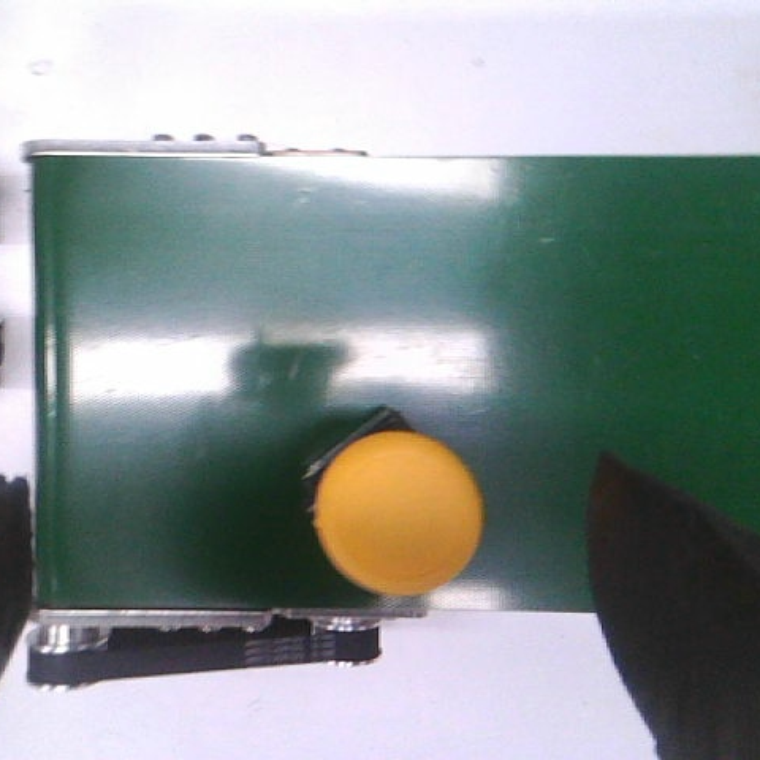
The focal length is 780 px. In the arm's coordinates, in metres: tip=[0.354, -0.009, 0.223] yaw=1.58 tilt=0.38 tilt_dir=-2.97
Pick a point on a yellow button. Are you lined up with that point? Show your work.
Yellow button: pixel (399, 502)
Going straight down, the gripper lands at: (318, 505)
Gap right in the image ≈ 0.018 m
Gap up in the image ≈ 0.001 m
Image right, in the arm's axes = (cos(yaw), sin(yaw)) = (cos(1.58), sin(1.58)) = (-0.009, 1.000)
Image up, in the arm's axes = (-sin(yaw), cos(yaw)) = (-1.000, -0.009)
Move = gap right · image right + gap up · image up = 0.018 · (-0.009, 1.000) + 0.001 · (-1.000, -0.009) = (-0.001, 0.018) m
New position = tip + move = (0.354, -0.009) + (-0.001, 0.018) = (0.353, 0.009) m
Distance to move = √((-0.001)² + 0.018²) = 0.018 m
Lined up (within 0.02 m)? 0.018 < 0.02, so yes
